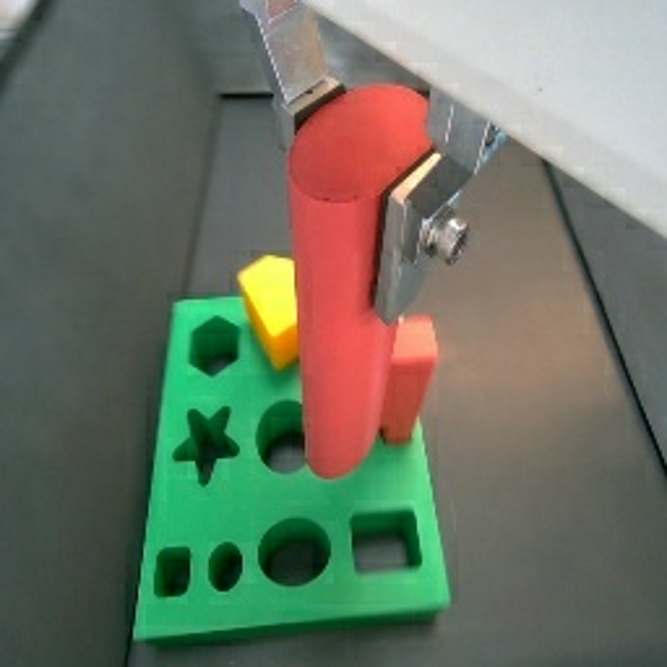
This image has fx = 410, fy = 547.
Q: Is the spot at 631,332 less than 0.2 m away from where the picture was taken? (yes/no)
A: no
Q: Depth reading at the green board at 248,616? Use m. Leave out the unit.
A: 0.294
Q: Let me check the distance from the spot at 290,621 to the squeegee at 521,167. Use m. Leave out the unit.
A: can't see any squeegee
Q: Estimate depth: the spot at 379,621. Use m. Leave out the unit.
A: 0.324
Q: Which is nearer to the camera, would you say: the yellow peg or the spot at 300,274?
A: spot at 300,274
